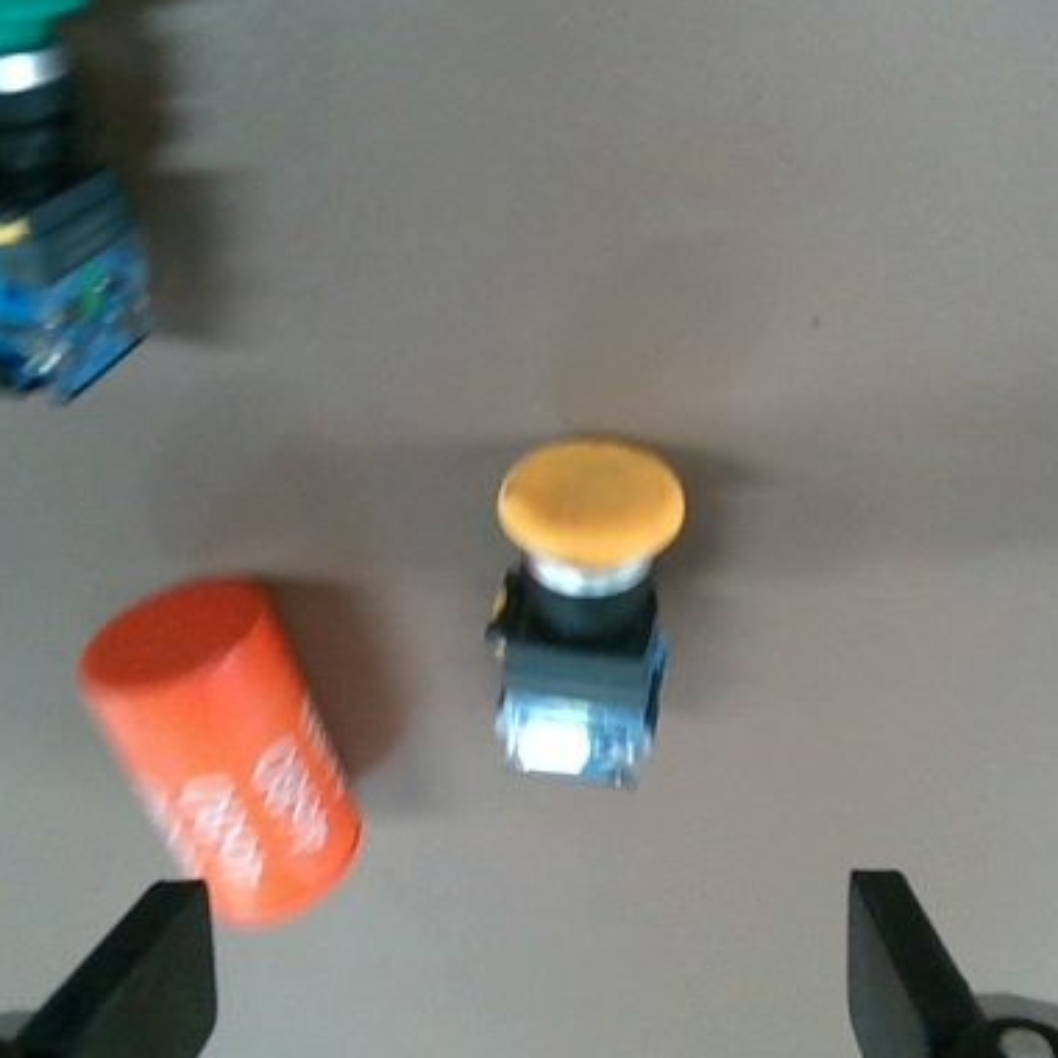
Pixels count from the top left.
1. Measure the orange cylinder for me, longest side. In millimetres, please. A rough figure will do. Spell it out.
Ninety millimetres.
2. Does the orange cylinder measure less than 100 millimetres from side to side?
Yep.
3. Give me the range from the camera to the orange cylinder. In millimetres, please. A rough figure will do. Spell it out.
Two hundred forty-nine millimetres.
